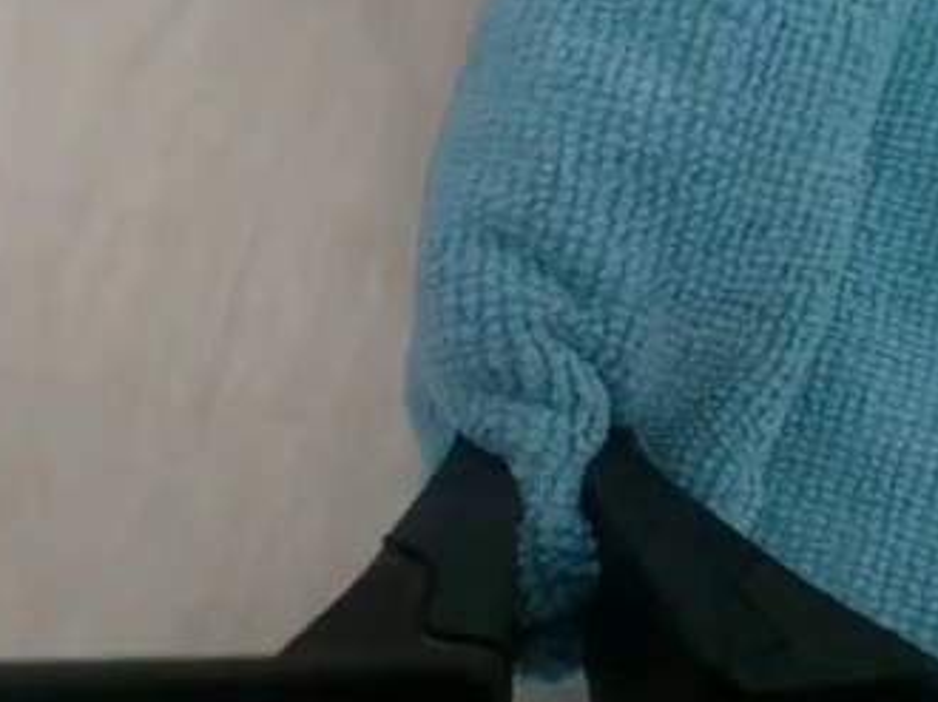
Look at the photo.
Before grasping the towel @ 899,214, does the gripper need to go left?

No.

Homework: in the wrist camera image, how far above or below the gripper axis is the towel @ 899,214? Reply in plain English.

In the wrist camera image, the vertical offset of the towel @ 899,214 from the gripper's pointing line is 23 mm up.

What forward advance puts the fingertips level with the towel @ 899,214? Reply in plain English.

The fingertips would draw even with the towel @ 899,214 after a forward move of 27 mm.

